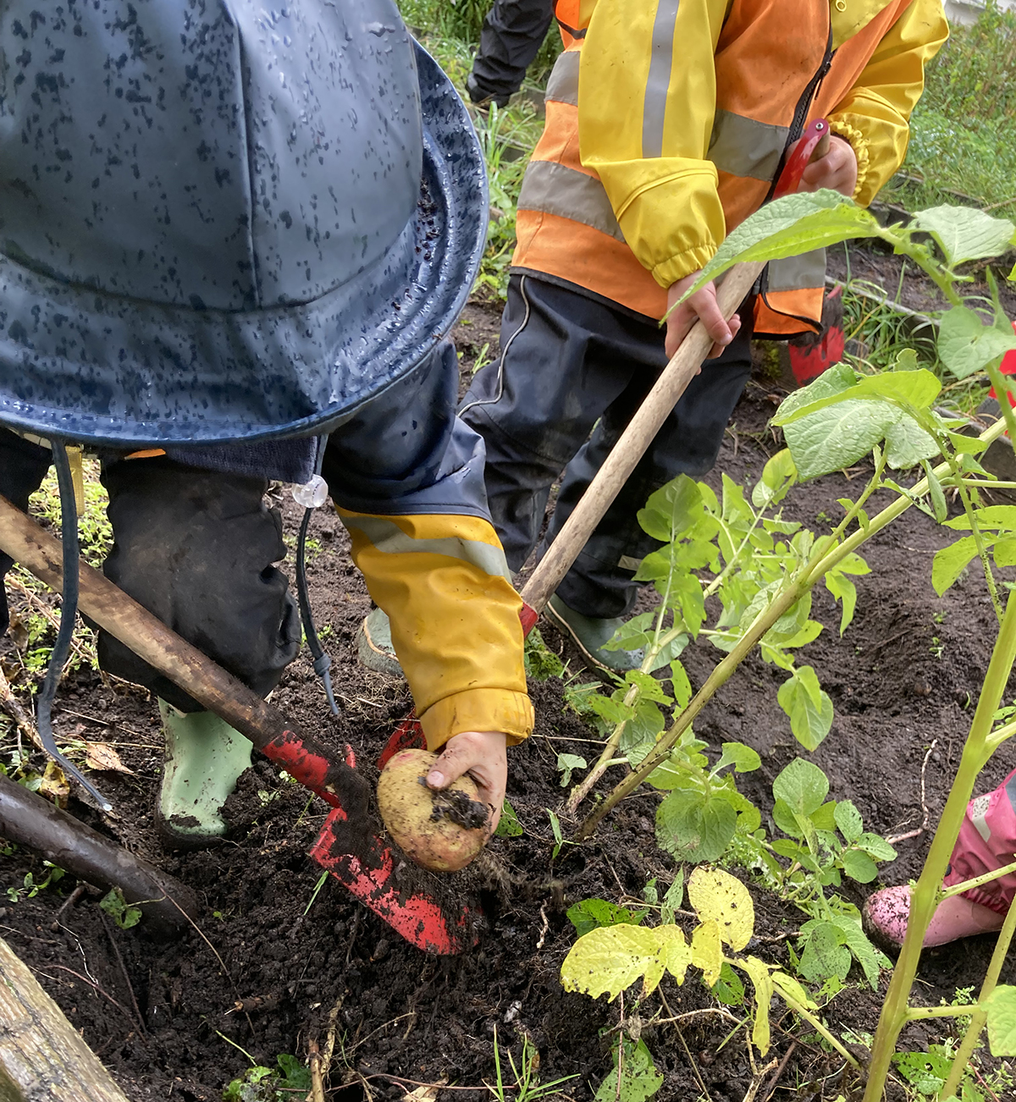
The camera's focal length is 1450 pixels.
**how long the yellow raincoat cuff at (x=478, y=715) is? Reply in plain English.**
0.1 m or so.

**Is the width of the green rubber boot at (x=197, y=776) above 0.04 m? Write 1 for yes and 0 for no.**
1

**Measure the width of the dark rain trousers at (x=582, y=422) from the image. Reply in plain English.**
Just about 0.3 m.

